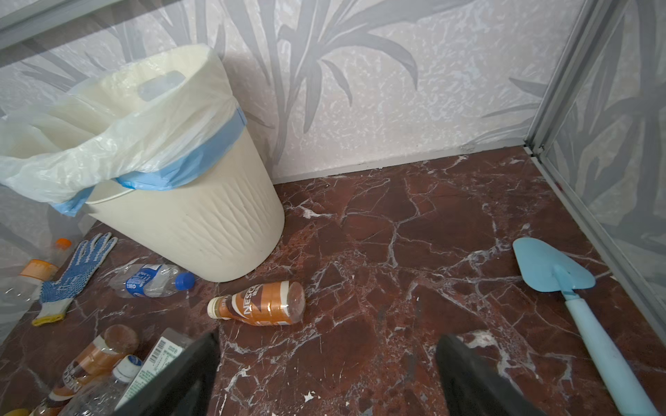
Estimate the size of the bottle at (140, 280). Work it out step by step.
Real span: about 16.1 cm
Edges: (109, 281), (194, 279)
Apparent span = sqrt((194 - 109)^2 + (281 - 279)^2) = 85 px
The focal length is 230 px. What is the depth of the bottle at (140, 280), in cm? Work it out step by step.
Depth = focal length * real span / apparent span = 230 * 16.1 / 85 = 43.6 cm
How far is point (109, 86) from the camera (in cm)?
37.7
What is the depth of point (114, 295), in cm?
50.3
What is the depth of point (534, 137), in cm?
47.2
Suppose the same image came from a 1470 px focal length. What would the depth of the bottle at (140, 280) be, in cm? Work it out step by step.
Depth = focal length * real span / apparent span = 1470 * 16.1 / 85 = 278.4 cm
